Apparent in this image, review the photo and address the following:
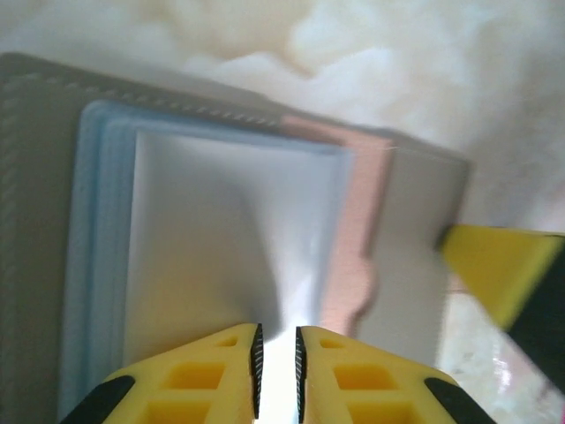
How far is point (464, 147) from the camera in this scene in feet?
0.476

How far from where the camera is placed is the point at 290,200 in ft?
0.331

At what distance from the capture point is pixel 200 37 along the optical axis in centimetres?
7.8

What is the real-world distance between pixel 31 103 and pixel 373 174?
0.316 ft

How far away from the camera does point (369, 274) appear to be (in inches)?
5.13

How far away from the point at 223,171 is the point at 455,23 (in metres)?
0.103

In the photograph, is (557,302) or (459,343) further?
(459,343)

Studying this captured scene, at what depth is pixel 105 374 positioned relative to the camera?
0.082 metres

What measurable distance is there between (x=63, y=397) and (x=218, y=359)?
1.58 inches

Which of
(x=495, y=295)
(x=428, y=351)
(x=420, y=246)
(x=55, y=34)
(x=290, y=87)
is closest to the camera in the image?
(x=55, y=34)

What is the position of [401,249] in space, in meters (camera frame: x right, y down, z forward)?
(0.049, 0.014, 0.137)

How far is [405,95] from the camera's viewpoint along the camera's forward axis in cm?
11.8

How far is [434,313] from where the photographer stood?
16.4 cm

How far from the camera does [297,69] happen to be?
0.305 ft

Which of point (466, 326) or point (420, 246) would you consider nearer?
point (420, 246)

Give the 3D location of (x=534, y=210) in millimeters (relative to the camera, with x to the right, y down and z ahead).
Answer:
(149, -2, 199)

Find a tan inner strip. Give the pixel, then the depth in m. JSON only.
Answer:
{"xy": [353, 230], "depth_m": 0.120}
